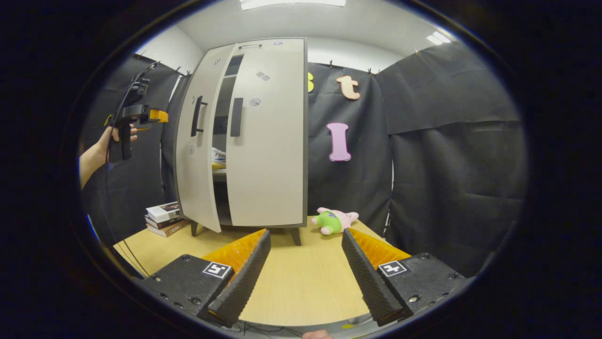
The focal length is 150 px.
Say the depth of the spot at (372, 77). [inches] 39.1 in.
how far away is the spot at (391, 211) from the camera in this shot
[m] 1.076 m.
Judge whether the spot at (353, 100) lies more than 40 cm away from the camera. Yes.
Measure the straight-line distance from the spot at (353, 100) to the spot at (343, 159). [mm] 547 mm.
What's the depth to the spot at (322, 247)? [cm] 52.1 cm.
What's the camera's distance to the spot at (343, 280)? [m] 0.322 m.
